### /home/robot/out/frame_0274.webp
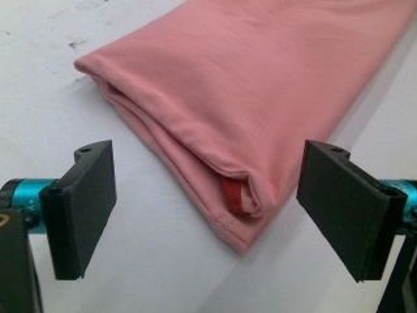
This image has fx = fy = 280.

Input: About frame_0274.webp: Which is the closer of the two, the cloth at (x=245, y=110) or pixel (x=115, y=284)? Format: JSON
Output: {"answer": "pixel (x=115, y=284)"}
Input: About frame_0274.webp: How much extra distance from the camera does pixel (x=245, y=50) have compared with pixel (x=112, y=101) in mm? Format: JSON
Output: {"answer_mm": 50}
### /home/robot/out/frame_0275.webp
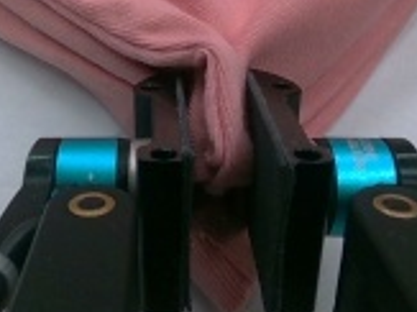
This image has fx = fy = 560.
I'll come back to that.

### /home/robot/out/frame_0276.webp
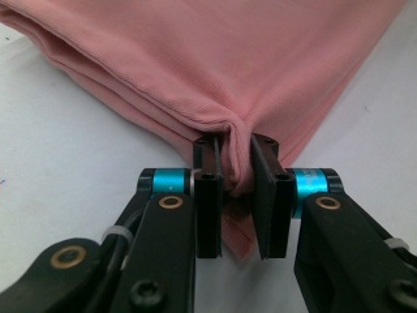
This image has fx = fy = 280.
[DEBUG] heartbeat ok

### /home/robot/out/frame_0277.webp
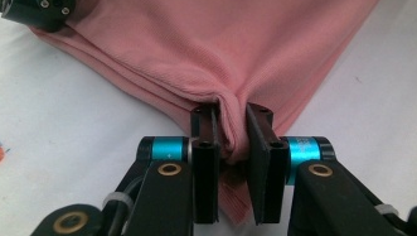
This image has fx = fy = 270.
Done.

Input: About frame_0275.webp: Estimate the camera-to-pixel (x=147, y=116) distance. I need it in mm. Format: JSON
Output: {"answer_mm": 87}
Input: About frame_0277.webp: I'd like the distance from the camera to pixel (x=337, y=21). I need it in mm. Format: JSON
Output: {"answer_mm": 130}
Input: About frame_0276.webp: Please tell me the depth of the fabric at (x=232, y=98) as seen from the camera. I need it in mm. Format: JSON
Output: {"answer_mm": 104}
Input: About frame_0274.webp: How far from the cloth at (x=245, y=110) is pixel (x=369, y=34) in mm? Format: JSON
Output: {"answer_mm": 173}
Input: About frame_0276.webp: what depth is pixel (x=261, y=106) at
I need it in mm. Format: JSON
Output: {"answer_mm": 101}
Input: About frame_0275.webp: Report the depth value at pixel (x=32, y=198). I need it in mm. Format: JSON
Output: {"answer_mm": 75}
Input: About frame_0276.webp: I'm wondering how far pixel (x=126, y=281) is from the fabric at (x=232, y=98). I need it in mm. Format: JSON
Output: {"answer_mm": 74}
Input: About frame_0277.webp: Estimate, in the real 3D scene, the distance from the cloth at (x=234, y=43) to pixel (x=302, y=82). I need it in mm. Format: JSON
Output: {"answer_mm": 33}
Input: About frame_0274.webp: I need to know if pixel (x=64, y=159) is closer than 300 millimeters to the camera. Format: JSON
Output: {"answer": true}
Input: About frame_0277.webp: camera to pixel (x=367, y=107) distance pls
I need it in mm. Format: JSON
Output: {"answer_mm": 129}
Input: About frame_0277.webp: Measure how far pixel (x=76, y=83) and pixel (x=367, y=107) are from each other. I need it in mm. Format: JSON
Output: {"answer_mm": 139}
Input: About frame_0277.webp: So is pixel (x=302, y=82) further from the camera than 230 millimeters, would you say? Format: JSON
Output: {"answer": false}
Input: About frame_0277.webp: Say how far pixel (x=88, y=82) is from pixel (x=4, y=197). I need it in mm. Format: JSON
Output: {"answer_mm": 59}
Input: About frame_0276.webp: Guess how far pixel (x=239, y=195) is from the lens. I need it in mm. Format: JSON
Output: {"answer_mm": 91}
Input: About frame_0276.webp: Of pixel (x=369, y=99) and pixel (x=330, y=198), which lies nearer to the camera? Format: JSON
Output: {"answer": "pixel (x=330, y=198)"}
